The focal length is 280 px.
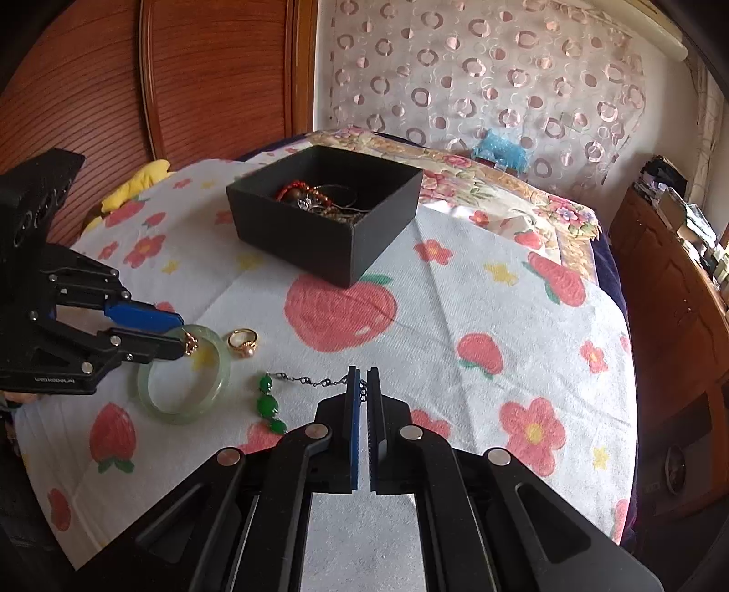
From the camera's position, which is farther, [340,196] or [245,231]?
[340,196]

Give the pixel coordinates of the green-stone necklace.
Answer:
[268,404]

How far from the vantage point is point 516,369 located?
0.554ft

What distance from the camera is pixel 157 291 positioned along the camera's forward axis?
19.5 centimetres

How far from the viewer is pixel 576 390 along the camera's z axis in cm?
15.6

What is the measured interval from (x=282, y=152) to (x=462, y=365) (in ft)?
3.522

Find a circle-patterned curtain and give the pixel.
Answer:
(479, 68)

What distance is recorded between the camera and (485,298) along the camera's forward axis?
0.689ft

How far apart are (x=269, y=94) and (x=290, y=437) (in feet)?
4.438

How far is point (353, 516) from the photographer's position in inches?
4.34

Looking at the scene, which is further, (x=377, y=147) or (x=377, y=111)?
(x=377, y=111)

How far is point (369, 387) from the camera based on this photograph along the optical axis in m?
0.106

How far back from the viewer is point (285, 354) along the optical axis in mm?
169

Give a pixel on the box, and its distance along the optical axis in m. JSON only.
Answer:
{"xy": [319, 237], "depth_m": 0.183}

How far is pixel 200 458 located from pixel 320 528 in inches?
2.94

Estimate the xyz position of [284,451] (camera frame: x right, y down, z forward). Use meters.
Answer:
(-0.021, 0.039, 0.067)

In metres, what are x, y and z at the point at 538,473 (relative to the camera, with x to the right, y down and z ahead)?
(0.104, 0.099, 0.121)

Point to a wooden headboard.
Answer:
(205, 78)

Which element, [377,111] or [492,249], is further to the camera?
[377,111]

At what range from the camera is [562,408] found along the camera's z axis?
0.148m

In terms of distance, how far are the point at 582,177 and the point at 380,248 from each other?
199.6cm
